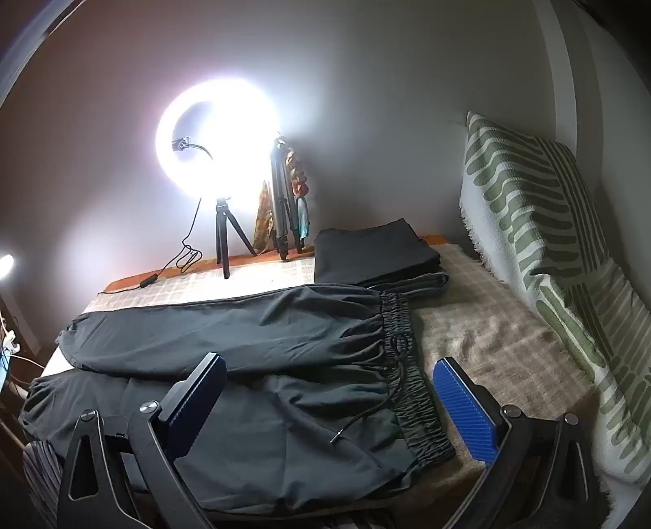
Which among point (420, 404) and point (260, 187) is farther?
point (260, 187)

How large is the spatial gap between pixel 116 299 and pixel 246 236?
0.45 m

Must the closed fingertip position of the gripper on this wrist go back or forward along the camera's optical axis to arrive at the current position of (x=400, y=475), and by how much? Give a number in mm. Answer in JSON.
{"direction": "forward", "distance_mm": 50}

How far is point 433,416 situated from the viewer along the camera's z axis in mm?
232

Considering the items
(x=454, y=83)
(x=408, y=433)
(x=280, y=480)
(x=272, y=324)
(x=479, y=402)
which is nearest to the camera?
(x=479, y=402)

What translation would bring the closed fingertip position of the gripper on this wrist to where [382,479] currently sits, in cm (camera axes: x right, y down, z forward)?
(4.9, 14.7, 4.5)

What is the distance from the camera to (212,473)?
0.19m

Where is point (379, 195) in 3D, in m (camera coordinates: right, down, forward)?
(0.143, -0.238, 0.660)

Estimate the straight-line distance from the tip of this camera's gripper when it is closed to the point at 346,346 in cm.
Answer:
21.4

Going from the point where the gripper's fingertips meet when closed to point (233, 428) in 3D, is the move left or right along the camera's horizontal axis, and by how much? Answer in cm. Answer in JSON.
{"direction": "left", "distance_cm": 11.7}

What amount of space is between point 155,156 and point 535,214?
970 millimetres

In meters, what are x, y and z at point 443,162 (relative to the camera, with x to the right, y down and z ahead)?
(0.337, -0.345, 0.622)

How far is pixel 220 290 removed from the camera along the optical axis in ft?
1.75

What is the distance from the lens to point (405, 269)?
0.43m

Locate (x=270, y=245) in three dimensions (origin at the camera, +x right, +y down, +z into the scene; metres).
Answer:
(-0.162, -0.098, 0.691)

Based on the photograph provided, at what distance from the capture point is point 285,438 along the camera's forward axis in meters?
0.24

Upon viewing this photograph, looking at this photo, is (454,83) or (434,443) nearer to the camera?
(434,443)

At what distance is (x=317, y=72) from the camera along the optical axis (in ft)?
1.51

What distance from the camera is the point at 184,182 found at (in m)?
0.47

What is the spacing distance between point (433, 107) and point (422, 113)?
1.77 inches

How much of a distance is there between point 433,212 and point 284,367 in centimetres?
63.3

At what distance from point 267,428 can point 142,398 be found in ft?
0.69

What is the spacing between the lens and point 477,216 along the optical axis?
1.870ft

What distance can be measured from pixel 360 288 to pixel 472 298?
24.0 cm

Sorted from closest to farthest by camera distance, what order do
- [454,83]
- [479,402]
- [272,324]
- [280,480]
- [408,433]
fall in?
[479,402]
[280,480]
[408,433]
[272,324]
[454,83]

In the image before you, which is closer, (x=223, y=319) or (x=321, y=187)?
(x=223, y=319)

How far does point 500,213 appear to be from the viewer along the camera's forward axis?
51.6cm
